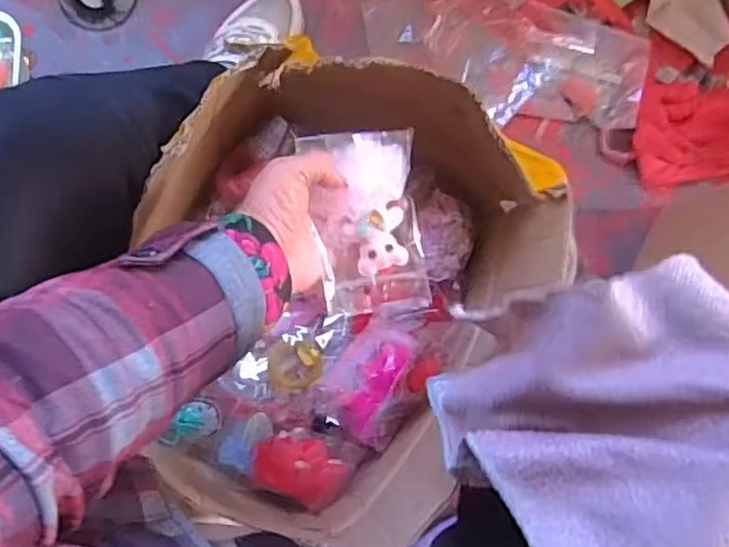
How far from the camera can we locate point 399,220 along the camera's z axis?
1.671ft

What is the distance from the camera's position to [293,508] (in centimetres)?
69.9

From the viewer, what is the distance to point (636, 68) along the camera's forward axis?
89.2 cm

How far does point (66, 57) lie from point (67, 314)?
56.8 centimetres

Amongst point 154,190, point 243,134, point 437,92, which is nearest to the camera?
point 154,190

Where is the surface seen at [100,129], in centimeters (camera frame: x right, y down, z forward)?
(-16.5, -9.0, 39.7)

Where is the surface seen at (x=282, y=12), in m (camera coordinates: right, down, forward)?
(-0.101, -0.296, 0.774)

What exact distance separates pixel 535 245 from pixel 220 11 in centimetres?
48.5

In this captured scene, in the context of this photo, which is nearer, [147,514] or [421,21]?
[147,514]

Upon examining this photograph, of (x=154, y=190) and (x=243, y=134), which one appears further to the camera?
(x=243, y=134)

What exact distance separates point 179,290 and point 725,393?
256 mm

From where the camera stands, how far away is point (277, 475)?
65.9 centimetres

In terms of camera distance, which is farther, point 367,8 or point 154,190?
point 367,8

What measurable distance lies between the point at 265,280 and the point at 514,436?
0.164 meters

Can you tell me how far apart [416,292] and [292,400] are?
6.54 inches

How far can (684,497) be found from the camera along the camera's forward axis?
1.019 ft

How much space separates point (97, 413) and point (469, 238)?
497mm

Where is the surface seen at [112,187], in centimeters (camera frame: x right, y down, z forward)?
(-16.1, -5.5, 40.6)

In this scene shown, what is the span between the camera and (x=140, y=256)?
1.207 ft

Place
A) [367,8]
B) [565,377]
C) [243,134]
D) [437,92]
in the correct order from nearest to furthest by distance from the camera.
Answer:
[565,377]
[437,92]
[243,134]
[367,8]

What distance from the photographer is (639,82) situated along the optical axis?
0.893 m

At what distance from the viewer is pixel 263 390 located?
0.694 meters

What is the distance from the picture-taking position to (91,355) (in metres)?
0.312
